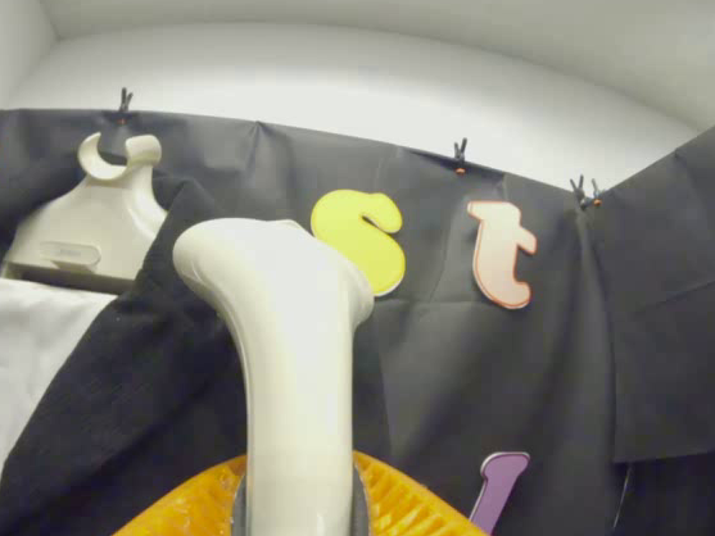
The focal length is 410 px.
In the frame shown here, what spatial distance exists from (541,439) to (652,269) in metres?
0.497

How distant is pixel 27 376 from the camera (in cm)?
15.9

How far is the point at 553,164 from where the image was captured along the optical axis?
3.794 feet

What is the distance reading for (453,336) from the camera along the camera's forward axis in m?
0.765

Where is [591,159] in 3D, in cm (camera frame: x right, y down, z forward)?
(82.6, -43.7, 122.8)

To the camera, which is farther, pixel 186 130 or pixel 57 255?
pixel 186 130

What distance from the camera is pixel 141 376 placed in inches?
6.89

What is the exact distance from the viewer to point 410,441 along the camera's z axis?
2.170ft

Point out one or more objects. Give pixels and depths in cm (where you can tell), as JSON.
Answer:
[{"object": "cream-white garment steamer", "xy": [290, 435], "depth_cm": 10.4}, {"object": "white hanger", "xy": [98, 223]}, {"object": "dark jacket", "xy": [117, 409], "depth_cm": 16.2}]

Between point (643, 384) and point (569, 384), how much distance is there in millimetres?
188

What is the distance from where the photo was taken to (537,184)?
100.5cm

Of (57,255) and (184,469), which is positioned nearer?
(184,469)

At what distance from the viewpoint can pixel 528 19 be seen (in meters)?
1.343

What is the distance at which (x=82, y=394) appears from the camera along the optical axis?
0.515 ft

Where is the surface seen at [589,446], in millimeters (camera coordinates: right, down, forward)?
(545, 449, 742)

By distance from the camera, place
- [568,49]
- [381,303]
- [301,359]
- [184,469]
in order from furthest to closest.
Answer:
[568,49]
[381,303]
[184,469]
[301,359]

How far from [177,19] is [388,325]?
181.9 cm

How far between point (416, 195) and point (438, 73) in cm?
82.6
